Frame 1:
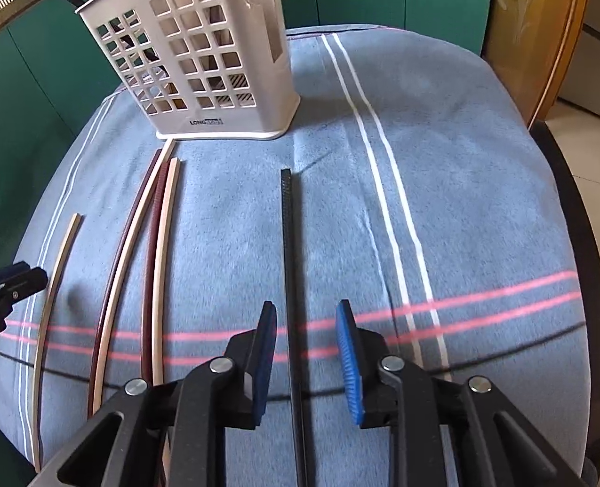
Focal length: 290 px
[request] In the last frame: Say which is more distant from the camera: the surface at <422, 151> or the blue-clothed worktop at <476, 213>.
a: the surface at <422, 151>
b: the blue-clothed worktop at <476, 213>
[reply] a
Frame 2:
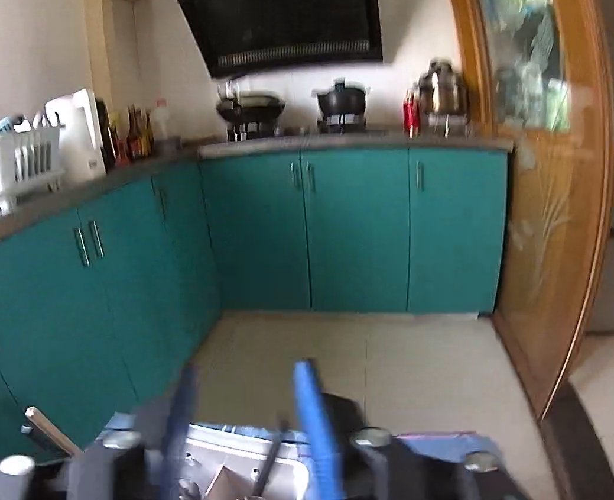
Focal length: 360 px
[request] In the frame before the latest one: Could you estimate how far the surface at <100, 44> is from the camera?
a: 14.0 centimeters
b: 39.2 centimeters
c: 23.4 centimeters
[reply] a
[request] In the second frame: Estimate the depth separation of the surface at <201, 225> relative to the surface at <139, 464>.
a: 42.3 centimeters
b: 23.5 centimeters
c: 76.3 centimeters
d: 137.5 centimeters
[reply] d
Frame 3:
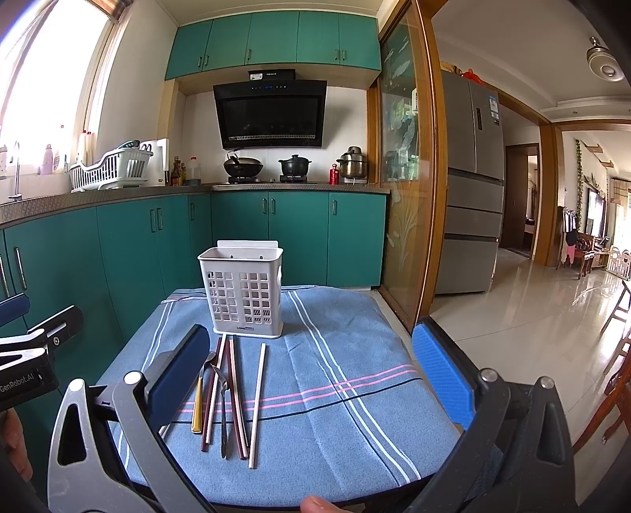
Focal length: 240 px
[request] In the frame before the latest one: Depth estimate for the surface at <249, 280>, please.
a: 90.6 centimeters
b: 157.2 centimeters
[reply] b
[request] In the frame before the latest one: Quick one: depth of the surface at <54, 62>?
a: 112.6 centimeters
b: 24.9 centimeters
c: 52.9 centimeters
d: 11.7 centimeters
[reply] a
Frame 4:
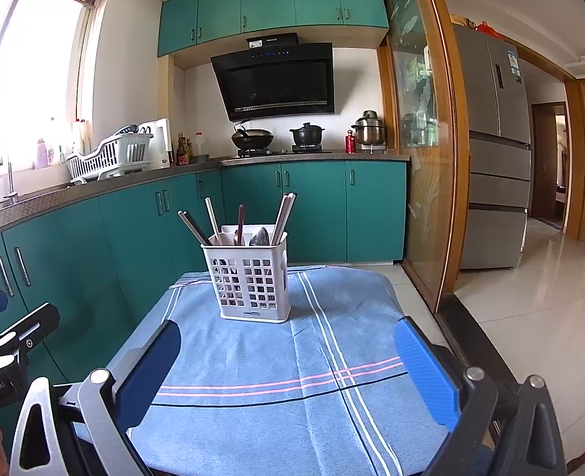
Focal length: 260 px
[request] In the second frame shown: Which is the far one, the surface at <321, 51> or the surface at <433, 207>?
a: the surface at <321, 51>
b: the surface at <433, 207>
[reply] a
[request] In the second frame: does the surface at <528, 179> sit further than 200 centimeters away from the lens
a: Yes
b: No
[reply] b
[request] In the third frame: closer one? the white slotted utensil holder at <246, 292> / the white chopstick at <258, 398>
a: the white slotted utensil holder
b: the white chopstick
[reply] b
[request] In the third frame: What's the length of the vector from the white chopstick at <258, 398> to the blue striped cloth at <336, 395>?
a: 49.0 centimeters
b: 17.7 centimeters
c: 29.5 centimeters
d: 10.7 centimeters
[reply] d
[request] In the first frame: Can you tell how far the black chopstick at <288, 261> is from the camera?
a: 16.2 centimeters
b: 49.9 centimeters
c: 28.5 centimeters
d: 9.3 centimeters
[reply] a
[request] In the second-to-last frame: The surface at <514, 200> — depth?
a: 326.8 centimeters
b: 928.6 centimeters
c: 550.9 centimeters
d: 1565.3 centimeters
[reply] a
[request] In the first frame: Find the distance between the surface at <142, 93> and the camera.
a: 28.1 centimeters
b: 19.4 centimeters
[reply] b
